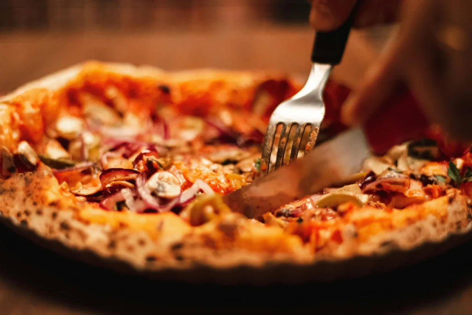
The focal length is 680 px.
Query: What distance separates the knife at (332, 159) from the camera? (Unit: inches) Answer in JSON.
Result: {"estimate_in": 16.0}
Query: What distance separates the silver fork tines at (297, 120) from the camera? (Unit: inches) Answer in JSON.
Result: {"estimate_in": 17.0}
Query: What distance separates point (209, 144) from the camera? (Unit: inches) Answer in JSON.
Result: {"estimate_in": 19.9}
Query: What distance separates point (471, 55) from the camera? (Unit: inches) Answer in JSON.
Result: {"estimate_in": 12.4}
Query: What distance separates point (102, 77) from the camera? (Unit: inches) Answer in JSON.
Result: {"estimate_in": 21.0}
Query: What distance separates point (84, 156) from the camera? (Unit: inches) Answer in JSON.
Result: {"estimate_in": 18.5}
